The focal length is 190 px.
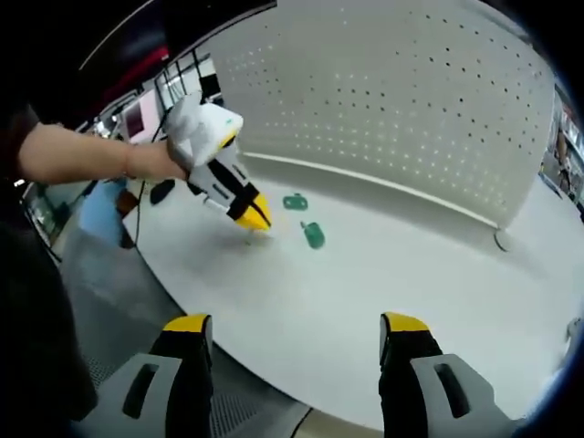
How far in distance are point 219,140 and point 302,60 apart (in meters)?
0.24

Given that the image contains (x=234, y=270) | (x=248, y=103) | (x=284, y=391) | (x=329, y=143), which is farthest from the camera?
(x=248, y=103)

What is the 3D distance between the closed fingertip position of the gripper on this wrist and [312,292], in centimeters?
10.8

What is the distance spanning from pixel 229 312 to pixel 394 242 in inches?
9.97

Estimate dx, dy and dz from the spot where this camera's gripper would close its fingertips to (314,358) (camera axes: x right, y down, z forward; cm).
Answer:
(0.9, 8.9, 4.8)

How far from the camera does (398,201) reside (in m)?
0.32

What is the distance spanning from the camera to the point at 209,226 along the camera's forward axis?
344 mm

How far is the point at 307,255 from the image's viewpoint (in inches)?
10.66

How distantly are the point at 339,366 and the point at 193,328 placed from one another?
16.4cm

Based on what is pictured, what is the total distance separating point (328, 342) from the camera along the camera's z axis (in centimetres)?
18.6

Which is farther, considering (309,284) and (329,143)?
(329,143)

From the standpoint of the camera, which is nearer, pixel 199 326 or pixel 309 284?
pixel 199 326

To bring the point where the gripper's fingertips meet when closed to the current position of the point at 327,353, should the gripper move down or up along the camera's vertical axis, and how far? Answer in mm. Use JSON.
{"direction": "down", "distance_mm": 84}

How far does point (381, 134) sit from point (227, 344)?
39.5cm

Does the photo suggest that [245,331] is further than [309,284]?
No

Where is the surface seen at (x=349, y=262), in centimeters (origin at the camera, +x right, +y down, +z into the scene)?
(7.3, 4.9, 25.3)

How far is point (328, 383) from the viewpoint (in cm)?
15.2

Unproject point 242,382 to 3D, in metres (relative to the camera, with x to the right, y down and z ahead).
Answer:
(-0.063, 0.185, 0.166)

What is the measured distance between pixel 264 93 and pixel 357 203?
30.6cm

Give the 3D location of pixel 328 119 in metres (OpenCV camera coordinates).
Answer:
(0.062, -0.203, 0.324)

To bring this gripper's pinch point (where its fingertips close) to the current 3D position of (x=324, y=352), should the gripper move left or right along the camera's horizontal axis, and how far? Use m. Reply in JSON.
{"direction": "right", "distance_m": 0.020}

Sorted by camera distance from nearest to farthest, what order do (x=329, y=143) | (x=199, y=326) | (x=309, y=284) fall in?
(x=199, y=326), (x=309, y=284), (x=329, y=143)

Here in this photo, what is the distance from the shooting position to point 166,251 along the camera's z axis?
1.039 feet

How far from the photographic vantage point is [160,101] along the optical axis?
3.50 meters

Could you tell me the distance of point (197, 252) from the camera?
0.996 ft

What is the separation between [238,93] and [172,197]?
324 mm

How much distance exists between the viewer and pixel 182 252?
30.9 cm
